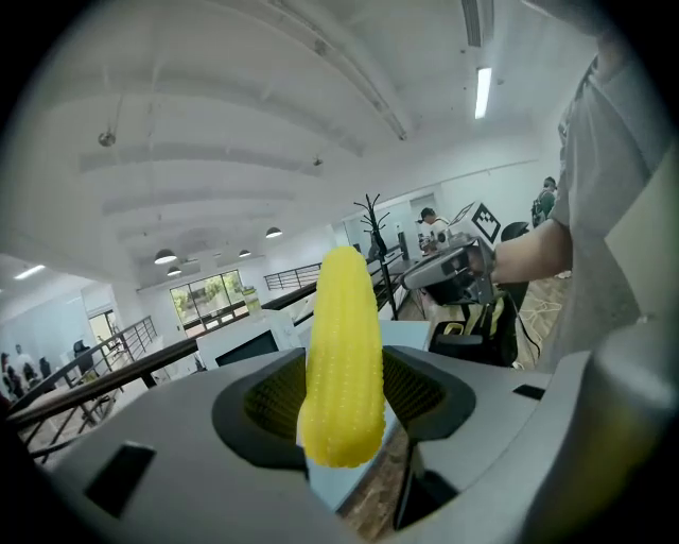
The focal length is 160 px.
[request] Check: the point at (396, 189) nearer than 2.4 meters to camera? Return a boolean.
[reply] False
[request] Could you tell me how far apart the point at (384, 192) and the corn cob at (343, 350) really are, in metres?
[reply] 4.59
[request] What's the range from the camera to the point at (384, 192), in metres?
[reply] 3.98
